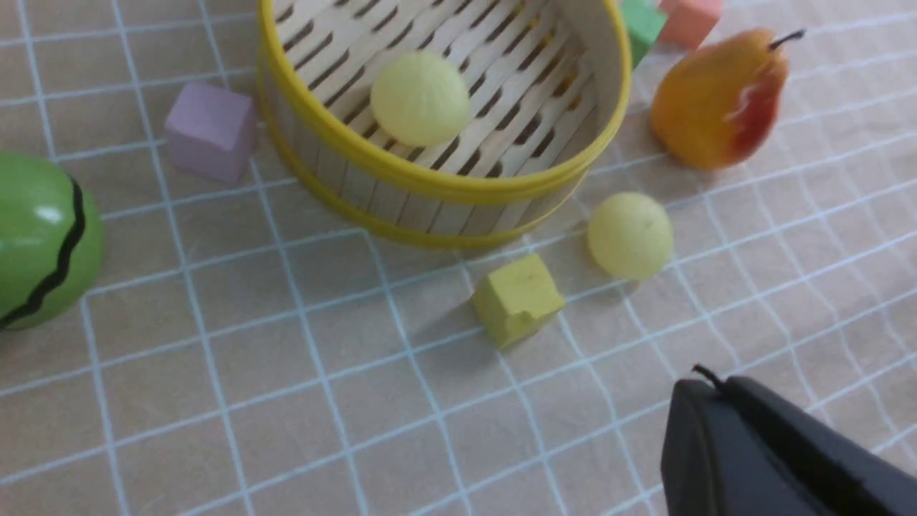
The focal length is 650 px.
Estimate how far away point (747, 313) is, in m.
0.45
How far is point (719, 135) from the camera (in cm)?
42.9
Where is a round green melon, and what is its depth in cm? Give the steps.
Location: (43, 236)
Opposite edges: (52, 163), (52, 319)
Size in pixels = 319 - 163 = 156 px
Physical size: about 6.7 cm
Depth = focal length * physical size / size in pixels = 650 * 6.7 / 156 = 27.9 cm
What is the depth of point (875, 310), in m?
0.49
